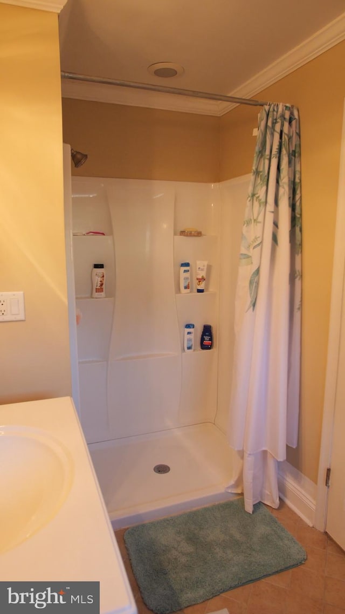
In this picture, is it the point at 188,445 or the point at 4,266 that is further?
the point at 188,445

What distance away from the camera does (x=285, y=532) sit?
188 centimetres

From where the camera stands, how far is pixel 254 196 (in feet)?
6.18

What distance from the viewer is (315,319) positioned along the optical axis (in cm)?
186

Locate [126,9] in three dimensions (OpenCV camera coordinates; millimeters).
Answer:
(-185, -1205, 1522)

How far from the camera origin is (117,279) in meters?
2.51

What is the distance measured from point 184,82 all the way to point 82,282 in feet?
4.50

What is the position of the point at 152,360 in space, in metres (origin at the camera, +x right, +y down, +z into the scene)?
(-0.14, 0.38, 2.66)

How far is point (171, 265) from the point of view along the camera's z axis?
2.63 m

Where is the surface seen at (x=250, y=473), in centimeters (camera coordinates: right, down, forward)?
(41, 88, 198)

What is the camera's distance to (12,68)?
131 centimetres

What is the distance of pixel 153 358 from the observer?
2668mm

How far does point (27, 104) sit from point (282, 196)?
3.83ft

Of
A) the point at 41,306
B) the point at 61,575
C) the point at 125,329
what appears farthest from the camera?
the point at 125,329

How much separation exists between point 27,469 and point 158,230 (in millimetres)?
1834

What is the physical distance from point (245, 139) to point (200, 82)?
1.41 ft

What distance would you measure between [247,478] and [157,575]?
63cm

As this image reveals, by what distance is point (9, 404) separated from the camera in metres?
1.36

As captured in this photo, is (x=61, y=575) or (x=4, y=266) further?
(x=4, y=266)

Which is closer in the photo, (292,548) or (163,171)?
(292,548)

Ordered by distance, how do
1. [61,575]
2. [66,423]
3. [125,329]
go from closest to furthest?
[61,575] → [66,423] → [125,329]

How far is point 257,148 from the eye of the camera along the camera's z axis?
73.7 inches

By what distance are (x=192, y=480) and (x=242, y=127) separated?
2.23 metres
